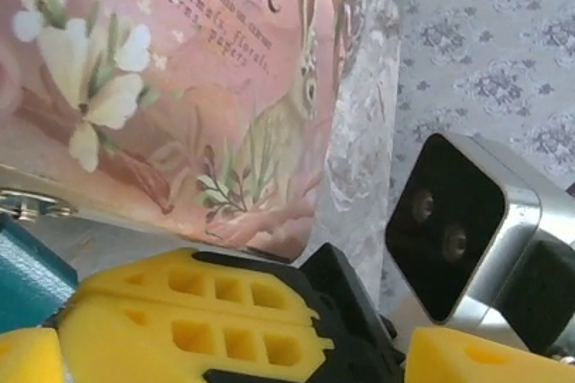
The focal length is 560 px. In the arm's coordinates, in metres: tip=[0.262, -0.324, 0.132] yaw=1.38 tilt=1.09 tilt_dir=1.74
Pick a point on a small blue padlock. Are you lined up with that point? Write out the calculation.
Small blue padlock: pixel (0, 283)
Going straight down, the gripper lands at: (12, 296)
Gap right in the image ~ -0.002 m
Gap up in the image ~ 0.004 m
Image right, in the arm's axes = (cos(yaw), sin(yaw)) = (cos(1.38), sin(1.38)) = (0.190, 0.982)
Image up, in the arm's axes = (-sin(yaw), cos(yaw)) = (-0.982, 0.190)
Move = gap right * image right + gap up * image up = -0.002 * (0.190, 0.982) + 0.004 * (-0.982, 0.190) = (-0.004, -0.001) m
New position = tip + move = (0.262, -0.324) + (-0.004, -0.001) = (0.258, -0.325) m
Length of the move = sqrt((-0.004)**2 + (-0.001)**2) = 0.004 m
Lined up (within 0.02 m)? 0.004 < 0.02, so yes
